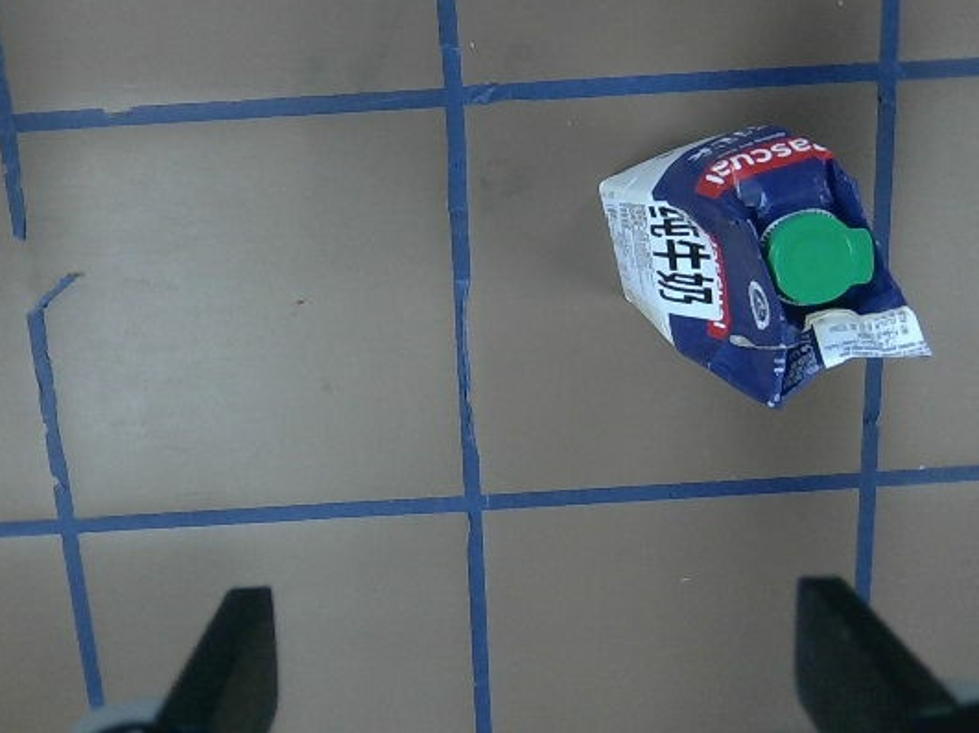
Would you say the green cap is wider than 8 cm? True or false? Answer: false
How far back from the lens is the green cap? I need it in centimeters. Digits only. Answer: 29.0
